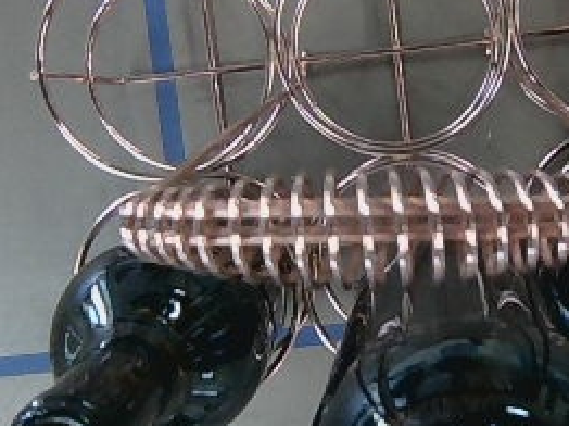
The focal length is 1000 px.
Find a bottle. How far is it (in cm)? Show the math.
Location: (159, 348)
Opposite edges: (50, 358), (222, 425)
Size in pixels = √((222 − 50)² + (425 − 358)²) = 185 px
Actual size ≈ 5.8 cm
Distance from the camera = focal length × actual size / size in pixels = 1000 × 5.8 / 185 = 31.4 cm
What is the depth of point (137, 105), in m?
0.483
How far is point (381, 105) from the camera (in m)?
0.481
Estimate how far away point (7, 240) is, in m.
0.492
